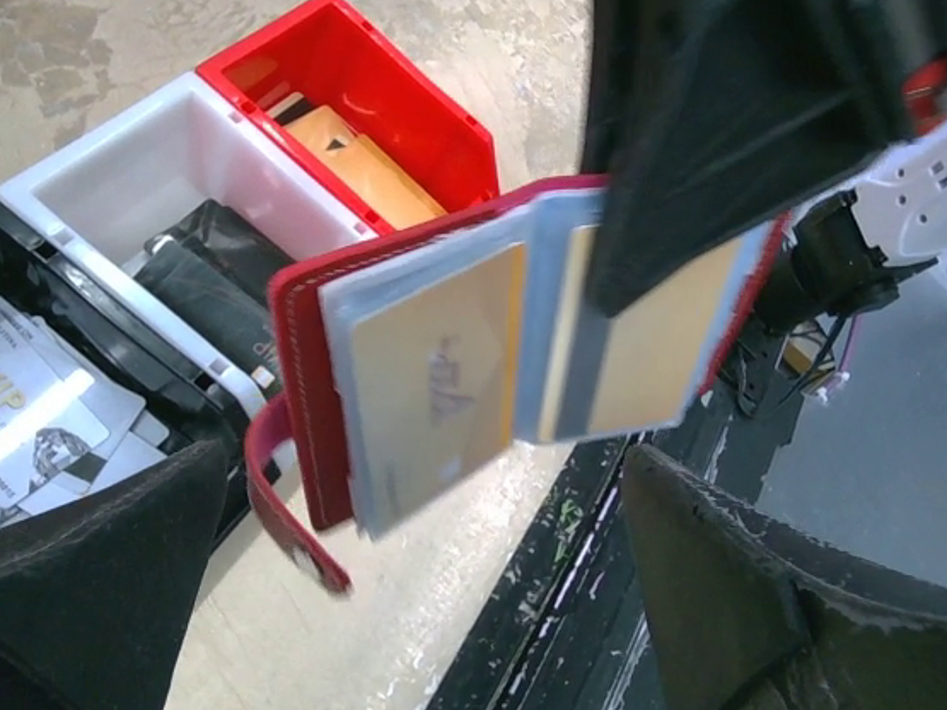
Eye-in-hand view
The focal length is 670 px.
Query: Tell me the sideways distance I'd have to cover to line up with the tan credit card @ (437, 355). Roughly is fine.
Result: 2 mm to the right
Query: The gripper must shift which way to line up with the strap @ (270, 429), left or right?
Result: left
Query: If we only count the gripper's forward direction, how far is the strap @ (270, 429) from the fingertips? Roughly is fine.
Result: 16 mm
